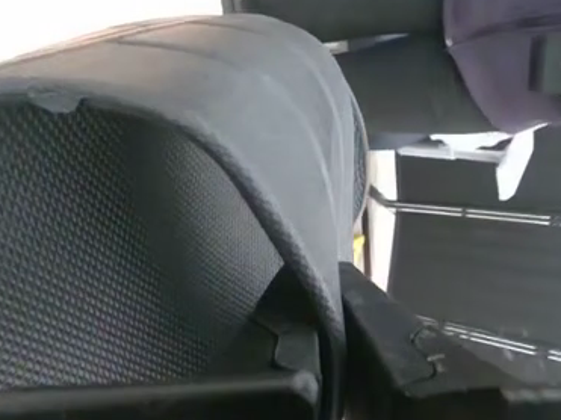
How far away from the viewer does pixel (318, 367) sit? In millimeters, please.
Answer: About 64 mm
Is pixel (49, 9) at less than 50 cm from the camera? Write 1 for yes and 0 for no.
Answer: 1
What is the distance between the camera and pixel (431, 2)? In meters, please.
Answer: About 0.723 m
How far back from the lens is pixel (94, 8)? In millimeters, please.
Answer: About 231 mm
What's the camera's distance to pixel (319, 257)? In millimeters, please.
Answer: About 82 mm
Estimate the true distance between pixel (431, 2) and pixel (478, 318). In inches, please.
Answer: About 72.9 in
